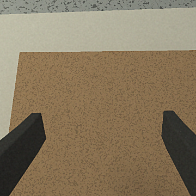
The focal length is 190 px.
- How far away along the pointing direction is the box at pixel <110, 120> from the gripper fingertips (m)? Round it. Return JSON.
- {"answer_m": 0.08}
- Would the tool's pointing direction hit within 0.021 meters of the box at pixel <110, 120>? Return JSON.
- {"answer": false}
